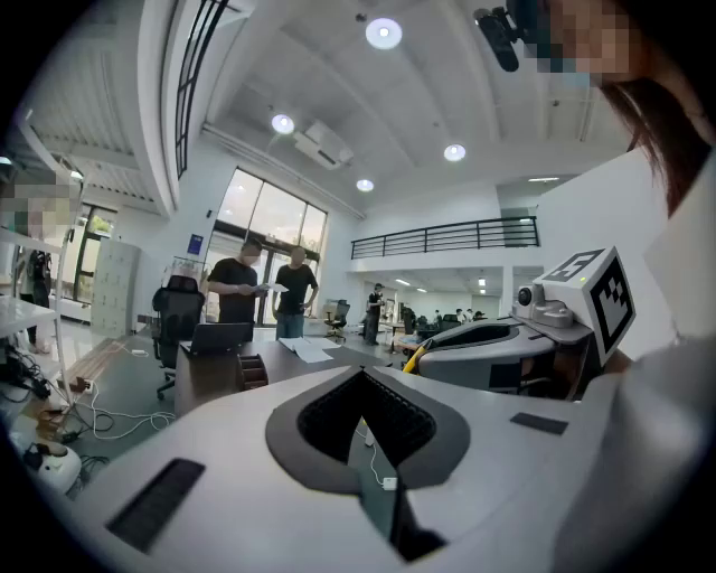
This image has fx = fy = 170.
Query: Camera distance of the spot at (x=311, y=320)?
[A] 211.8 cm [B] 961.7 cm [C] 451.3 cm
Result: C
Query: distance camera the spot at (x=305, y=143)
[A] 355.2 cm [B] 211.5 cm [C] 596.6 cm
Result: A
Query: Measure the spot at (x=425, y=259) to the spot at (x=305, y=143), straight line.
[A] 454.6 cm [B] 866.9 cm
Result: A
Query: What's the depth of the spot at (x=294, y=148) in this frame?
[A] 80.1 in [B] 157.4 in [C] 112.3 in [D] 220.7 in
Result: B
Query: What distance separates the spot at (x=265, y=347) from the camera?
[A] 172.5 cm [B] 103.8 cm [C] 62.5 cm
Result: B
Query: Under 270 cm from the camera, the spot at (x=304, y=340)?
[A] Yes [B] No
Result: A
